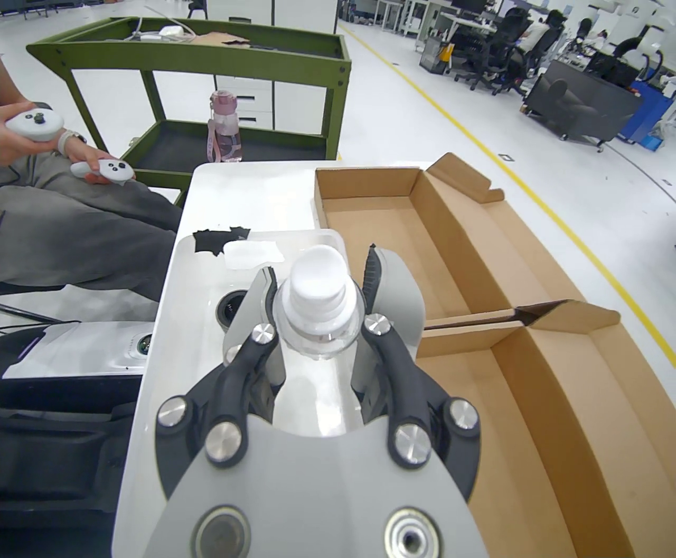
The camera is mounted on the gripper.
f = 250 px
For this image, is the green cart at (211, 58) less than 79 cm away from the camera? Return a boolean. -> True
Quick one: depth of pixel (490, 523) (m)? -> 0.229 m
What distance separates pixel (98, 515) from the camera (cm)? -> 42.3 cm
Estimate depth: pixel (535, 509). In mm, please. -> 236 mm
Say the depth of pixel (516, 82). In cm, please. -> 315.7 cm
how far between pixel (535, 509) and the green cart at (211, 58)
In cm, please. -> 89.1 cm
